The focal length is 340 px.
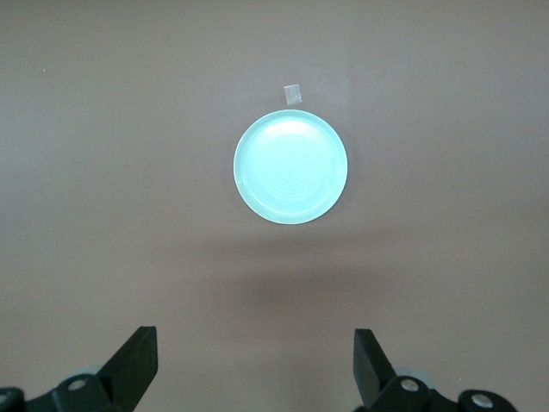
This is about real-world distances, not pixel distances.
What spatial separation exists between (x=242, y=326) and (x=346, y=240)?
0.799ft

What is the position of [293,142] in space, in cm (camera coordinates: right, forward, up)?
(3.1, 54.5, 10.3)

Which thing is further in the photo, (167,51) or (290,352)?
(290,352)

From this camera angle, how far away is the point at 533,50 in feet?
1.635

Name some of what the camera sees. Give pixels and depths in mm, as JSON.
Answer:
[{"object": "green plate", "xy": [290, 167], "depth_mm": 554}]

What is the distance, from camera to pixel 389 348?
588mm

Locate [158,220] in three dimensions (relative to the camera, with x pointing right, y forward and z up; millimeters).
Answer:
(-204, 586, -25)

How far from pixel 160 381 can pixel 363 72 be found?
0.661 m

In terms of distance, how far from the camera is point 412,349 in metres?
0.585

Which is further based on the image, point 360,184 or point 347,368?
point 347,368

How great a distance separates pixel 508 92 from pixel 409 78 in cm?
15.3

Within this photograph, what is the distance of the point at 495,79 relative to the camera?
20.03 inches

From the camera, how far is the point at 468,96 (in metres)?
0.516

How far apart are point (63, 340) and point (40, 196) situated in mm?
278

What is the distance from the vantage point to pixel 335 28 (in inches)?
20.28

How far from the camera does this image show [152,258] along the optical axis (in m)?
0.597

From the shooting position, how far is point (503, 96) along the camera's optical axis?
51.2cm
